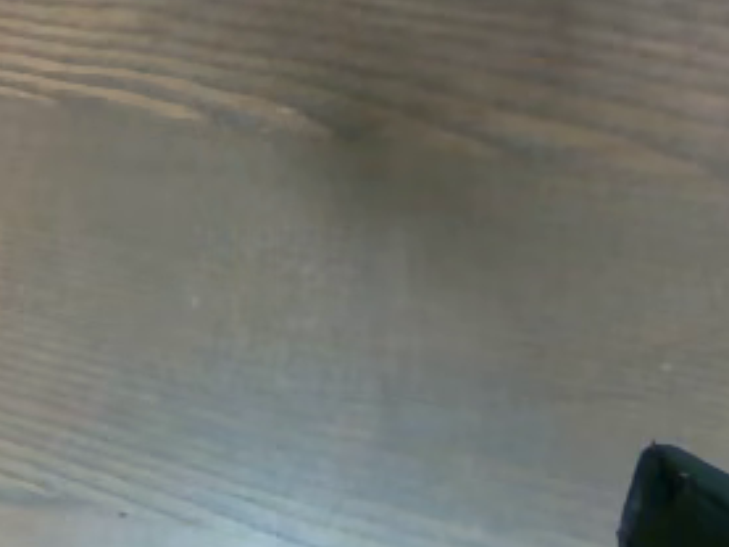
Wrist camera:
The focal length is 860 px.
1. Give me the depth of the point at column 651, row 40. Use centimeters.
I'd estimate 40.4 cm.
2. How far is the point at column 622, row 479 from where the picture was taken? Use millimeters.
Close to 375 mm.
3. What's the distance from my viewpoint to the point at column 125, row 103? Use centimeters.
Estimated at 40.1 cm.
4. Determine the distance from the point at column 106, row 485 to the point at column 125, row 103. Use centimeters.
It's about 17.9 cm.
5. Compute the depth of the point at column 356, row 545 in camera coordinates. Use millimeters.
About 370 mm from the camera.
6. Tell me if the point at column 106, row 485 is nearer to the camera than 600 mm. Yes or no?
yes
